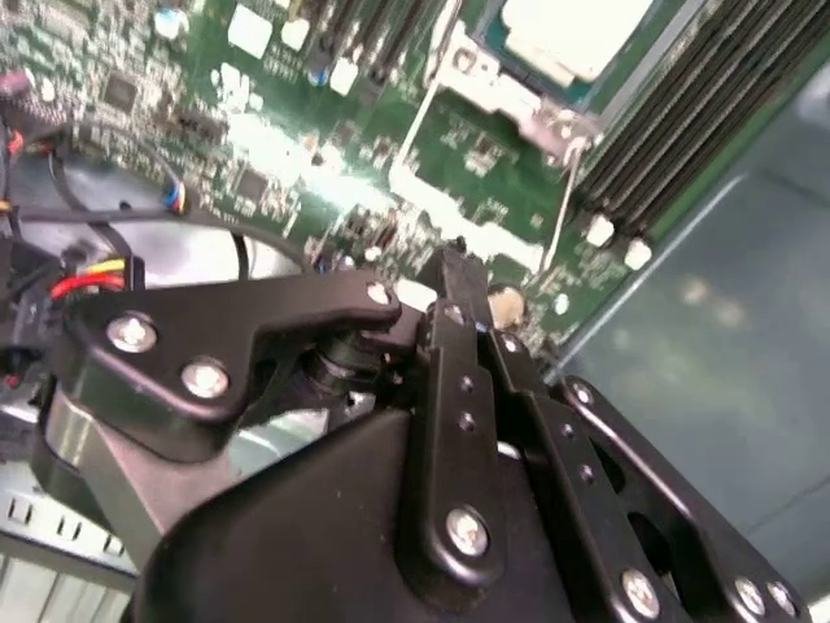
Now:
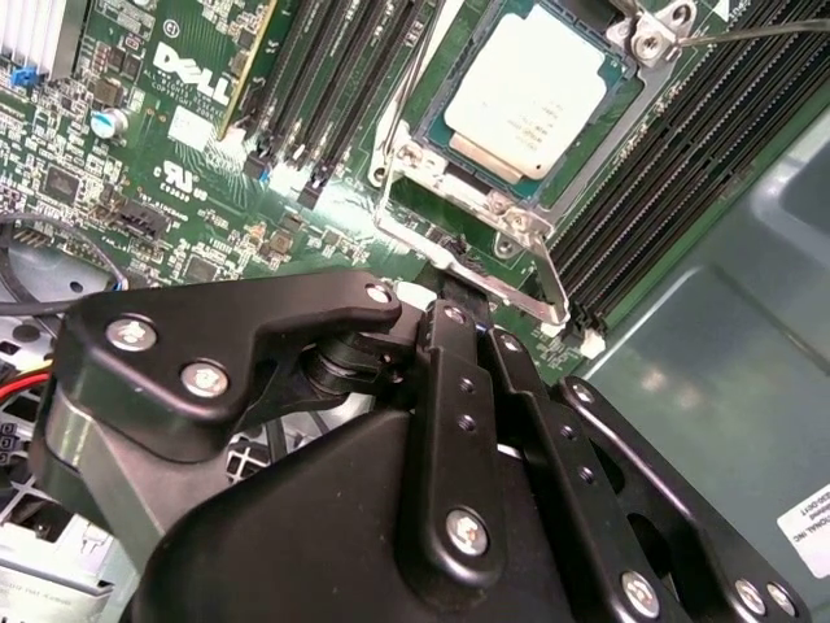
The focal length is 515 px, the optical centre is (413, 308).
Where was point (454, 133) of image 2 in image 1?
[509, 33]
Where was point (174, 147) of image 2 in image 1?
[232, 52]
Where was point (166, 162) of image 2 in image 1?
[224, 66]
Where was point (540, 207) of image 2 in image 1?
[589, 113]
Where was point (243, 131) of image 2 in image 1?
[306, 26]
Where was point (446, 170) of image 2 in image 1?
[499, 74]
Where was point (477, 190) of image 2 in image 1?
[529, 94]
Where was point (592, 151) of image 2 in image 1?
[641, 55]
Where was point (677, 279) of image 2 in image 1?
[721, 190]
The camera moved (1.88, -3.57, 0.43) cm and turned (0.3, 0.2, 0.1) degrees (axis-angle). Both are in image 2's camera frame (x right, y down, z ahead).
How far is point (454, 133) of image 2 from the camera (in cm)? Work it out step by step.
Match in image 1: (509, 33)
Lens distortion: small
With the camera's turn undone = (509, 33) rotated by (-0.3, -0.2, -0.1) degrees = (506, 36)
Parallax in y = 36 - 133 = -97 px
Pixels from centre = 36 - 308 = -272 px
Depth = (focal length · move down - pixels from centre · move ahead) / parallax = (515 · (-3.57) - (-272) · 0.43) / (-97) = (-1838.55 - (-116.96)) / (-97) = -1721.59 / (-97) = 17.7 cm
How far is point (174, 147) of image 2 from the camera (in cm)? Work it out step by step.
Match in image 1: (232, 52)
Lens distortion: small
With the camera's turn undone = (232, 52) rotated by (-0.3, -0.2, -0.1) degrees = (230, 55)
Parallax in y = 55 - 147 = -92 px
Pixels from centre = 55 - 308 = -253 px
Depth = (focal length · move down - pixels from centre · move ahead) / parallax = (515 · (-3.57) - (-253) · 0.43) / (-92) = (-1838.55 - (-108.79)) / (-92) = -1729.76 / (-92) = 18.8 cm
